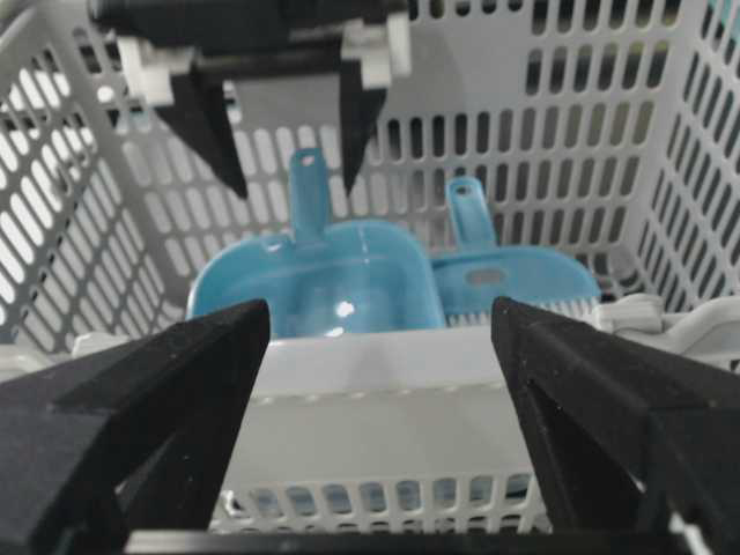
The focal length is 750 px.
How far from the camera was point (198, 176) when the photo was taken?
1.665 feet

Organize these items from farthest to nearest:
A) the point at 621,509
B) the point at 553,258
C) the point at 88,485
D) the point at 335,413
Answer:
the point at 553,258 → the point at 335,413 → the point at 621,509 → the point at 88,485

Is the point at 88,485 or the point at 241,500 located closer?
the point at 88,485

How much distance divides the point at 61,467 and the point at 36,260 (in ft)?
1.16

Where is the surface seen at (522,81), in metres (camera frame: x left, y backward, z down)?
(-0.096, -0.463, -0.128)

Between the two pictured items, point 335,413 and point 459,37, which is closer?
point 335,413

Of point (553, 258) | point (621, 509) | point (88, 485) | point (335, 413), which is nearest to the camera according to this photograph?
point (88, 485)

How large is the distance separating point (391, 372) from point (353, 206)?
0.32 metres

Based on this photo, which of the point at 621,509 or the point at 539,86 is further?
the point at 539,86

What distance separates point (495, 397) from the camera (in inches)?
9.96

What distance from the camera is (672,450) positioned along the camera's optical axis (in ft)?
0.26

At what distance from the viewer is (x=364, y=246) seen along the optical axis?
17.92 inches

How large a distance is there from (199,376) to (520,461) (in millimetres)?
202

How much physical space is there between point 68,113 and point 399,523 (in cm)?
30.7

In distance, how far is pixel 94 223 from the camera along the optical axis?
1.527ft

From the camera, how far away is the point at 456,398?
25.4cm

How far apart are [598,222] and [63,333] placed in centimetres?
36.1

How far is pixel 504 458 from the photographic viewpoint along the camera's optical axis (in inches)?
11.32

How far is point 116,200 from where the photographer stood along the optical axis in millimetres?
498

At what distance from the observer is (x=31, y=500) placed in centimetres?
7.9

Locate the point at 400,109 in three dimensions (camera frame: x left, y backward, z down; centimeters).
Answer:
(-2.2, -47.8, -11.4)

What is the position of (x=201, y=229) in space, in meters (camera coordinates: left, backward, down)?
(0.116, -0.532, -0.042)

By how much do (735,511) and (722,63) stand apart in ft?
1.28
